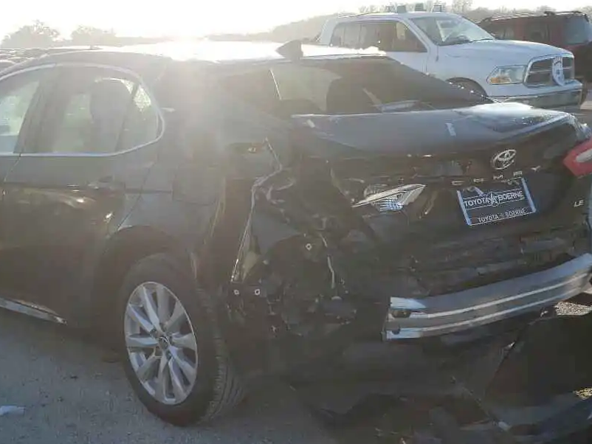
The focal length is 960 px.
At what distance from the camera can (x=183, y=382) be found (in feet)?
14.2

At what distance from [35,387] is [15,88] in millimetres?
1768

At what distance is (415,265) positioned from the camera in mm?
3718

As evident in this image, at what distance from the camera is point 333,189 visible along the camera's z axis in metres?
3.74

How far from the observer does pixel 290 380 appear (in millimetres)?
3894

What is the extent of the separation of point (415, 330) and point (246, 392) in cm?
96

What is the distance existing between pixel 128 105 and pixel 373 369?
74.6 inches

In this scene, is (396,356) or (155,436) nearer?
(396,356)

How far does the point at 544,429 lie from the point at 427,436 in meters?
0.42

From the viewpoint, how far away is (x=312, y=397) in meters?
3.91

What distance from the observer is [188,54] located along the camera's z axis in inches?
191

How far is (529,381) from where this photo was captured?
405 centimetres

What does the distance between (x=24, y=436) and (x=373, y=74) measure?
8.20 feet

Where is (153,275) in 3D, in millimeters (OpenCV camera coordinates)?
(-646, 242, 4322)

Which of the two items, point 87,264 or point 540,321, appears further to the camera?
point 87,264

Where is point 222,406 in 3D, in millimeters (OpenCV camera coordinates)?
(-324, 811, 4229)

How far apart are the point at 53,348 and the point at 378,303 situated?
2715 millimetres

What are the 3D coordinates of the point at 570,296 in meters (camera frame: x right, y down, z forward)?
(1.19, 0.32, 4.21)

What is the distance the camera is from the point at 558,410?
3766 mm

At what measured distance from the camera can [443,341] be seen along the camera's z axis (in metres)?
3.72
